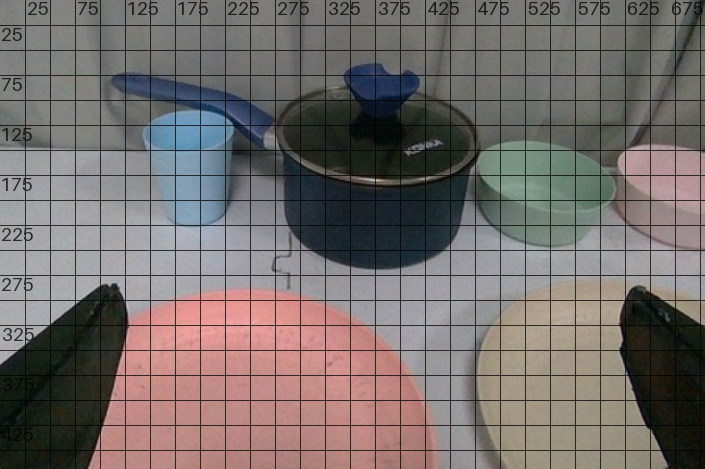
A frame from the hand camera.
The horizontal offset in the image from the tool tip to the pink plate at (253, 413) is 41 millimeters left.
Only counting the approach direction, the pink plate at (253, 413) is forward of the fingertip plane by 171 millimeters.
